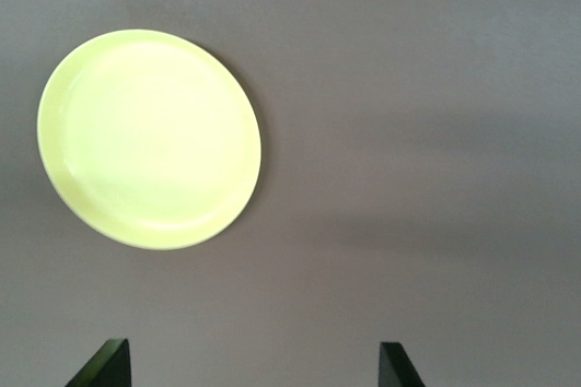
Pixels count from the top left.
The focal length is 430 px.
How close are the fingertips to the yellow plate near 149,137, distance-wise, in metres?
0.253
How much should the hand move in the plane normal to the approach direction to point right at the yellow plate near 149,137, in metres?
0.106 left; 0.089 up
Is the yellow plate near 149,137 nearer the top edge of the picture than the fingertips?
yes
